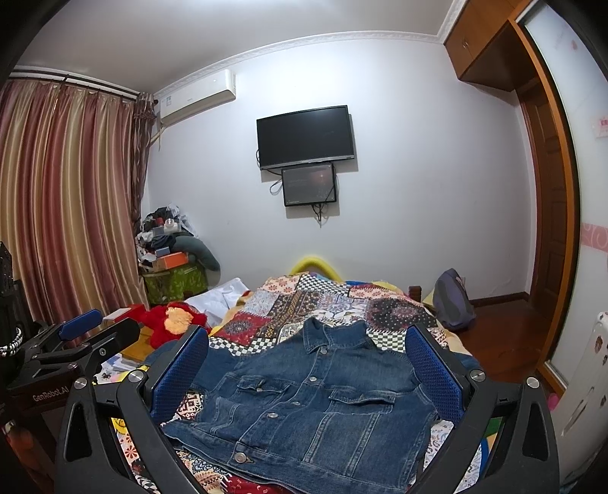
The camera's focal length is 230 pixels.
lens-to-spot at pixel 330,360 distance (m) = 0.552
lens-to-jacket at 315,403 distance (m) = 0.404
lens-to-grey backpack at 452,300 distance (m) = 1.468
lens-to-spot at pixel 329,63 distance (m) = 1.470
lens-to-spot at pixel 424,348 distance (m) = 0.089
lens-to-spot at pixel 293,197 distance (m) = 1.720
